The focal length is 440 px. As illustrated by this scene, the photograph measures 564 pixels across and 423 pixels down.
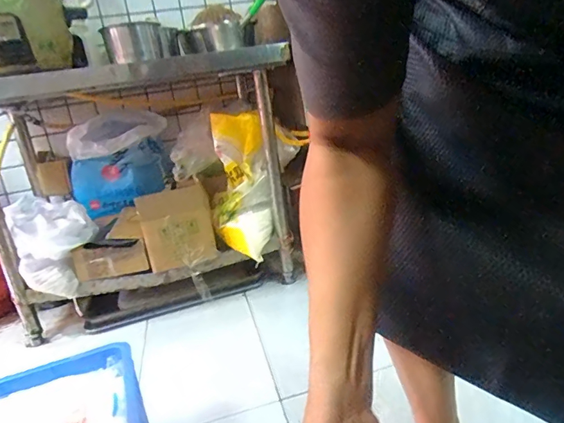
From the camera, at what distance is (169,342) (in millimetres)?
1345

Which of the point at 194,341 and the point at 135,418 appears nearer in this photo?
the point at 135,418

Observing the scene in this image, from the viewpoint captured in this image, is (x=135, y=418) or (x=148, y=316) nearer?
(x=135, y=418)

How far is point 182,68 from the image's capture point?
116.3cm

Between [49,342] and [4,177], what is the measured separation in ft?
1.874

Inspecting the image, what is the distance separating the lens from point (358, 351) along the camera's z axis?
35.2 centimetres

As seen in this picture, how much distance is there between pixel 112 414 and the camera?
713 mm

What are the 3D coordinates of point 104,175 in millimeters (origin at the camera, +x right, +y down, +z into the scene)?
(-617, -127, 1545)

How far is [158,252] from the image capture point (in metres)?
1.337

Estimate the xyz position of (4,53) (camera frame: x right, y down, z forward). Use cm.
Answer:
(-67.3, -38.5, 107.8)

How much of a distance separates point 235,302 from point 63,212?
0.594 metres

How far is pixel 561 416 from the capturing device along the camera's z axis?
43.2 cm

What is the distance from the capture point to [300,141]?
4.499ft

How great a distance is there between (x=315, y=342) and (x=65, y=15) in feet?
4.270

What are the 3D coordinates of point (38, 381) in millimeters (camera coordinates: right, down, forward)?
(-404, 282, 754)

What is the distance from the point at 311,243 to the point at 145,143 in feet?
4.386

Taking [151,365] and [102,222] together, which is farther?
[102,222]

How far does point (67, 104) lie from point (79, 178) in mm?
284

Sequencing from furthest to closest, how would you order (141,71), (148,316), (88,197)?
1. (88,197)
2. (148,316)
3. (141,71)

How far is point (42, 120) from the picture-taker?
152.8cm

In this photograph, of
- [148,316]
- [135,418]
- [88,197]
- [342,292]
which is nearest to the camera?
[342,292]

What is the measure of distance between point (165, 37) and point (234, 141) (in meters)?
0.382

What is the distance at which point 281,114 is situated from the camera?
147.1 cm
